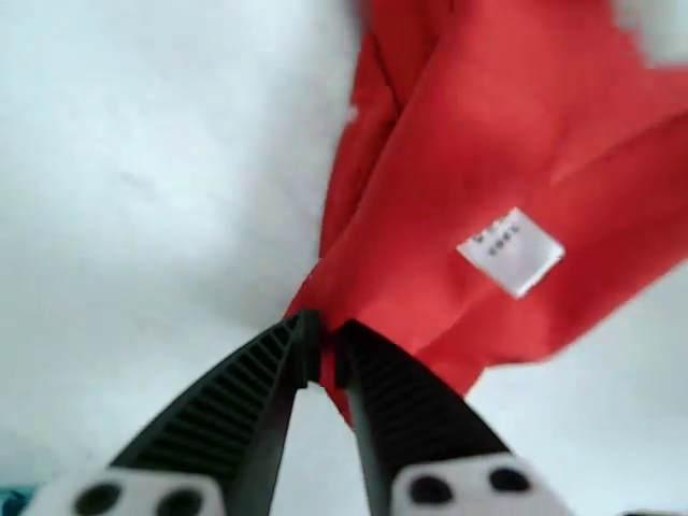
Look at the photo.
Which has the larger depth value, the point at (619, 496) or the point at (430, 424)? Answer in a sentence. The point at (619, 496), it's more distant.
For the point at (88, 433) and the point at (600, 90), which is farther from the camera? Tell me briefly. Farther: the point at (88, 433)
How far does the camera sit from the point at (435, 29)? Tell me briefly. Roughly 116 millimeters from the viewpoint.
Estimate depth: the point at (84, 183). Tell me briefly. 137 millimeters or so.
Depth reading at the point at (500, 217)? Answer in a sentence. It's 137 millimeters away.
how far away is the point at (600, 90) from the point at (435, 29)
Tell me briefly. Around 45 millimeters, point to point.
